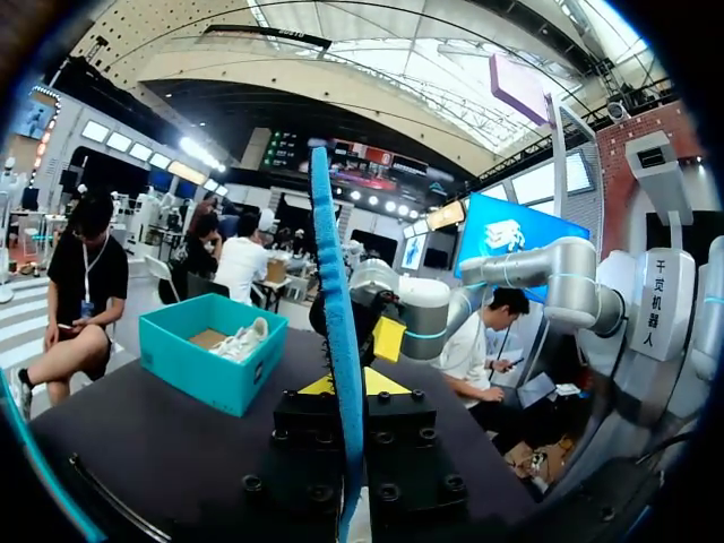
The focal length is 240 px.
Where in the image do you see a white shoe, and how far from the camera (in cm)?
(243, 339), 56.1 cm

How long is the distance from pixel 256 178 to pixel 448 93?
5594 mm

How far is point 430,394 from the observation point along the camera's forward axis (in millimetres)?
727

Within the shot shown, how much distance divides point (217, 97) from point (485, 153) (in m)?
7.20

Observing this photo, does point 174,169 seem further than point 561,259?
Yes

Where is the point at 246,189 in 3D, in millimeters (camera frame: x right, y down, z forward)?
(-3346, -2593, 6190)

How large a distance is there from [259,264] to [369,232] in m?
5.23

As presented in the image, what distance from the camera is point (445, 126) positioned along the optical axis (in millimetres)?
4779

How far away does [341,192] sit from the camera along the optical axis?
20.743ft

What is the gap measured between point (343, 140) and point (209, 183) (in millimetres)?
3988

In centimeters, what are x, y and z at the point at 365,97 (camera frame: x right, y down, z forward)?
(15.9, -424.1, 450.9)

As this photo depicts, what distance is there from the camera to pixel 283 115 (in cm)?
528.2

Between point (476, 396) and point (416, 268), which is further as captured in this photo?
point (416, 268)

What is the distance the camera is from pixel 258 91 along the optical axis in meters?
4.28

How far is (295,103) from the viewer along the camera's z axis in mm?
4737

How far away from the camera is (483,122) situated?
4.03 m

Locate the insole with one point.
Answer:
(335, 328)

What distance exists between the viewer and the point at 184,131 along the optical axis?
4.18m

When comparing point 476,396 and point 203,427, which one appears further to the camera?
point 476,396
